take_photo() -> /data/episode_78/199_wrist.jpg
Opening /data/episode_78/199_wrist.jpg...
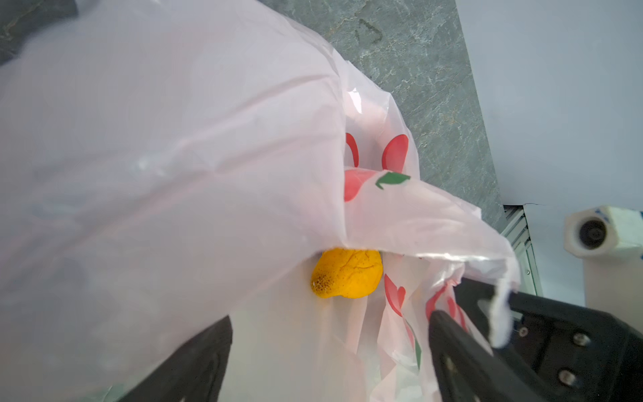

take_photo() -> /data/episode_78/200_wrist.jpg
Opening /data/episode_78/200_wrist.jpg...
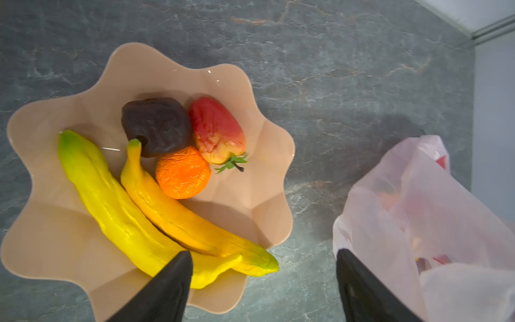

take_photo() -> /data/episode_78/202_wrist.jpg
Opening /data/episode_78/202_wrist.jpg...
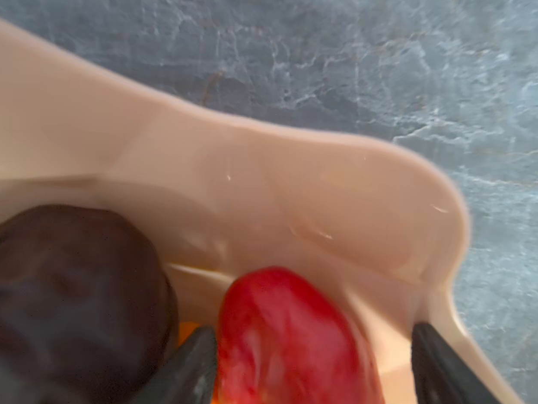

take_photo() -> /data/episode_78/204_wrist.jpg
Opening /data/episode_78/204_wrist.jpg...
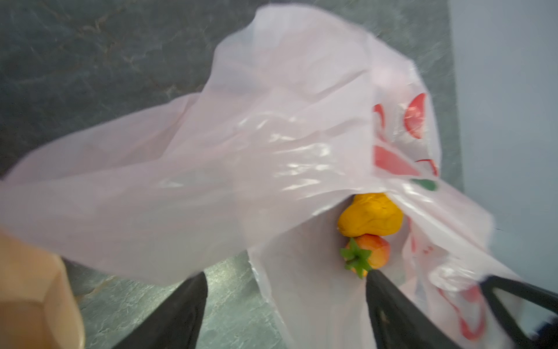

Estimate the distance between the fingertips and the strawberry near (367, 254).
From the fingertips, the distance to the strawberry near (367, 254) comes to 19.9 cm.
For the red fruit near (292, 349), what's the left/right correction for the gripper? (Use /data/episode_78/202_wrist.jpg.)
The sideways correction needed to align the end effector with the red fruit near (292, 349) is 0.4 cm left.
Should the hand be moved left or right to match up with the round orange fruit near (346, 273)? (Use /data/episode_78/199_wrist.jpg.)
Measured against the claw, the round orange fruit near (346, 273) lies right.
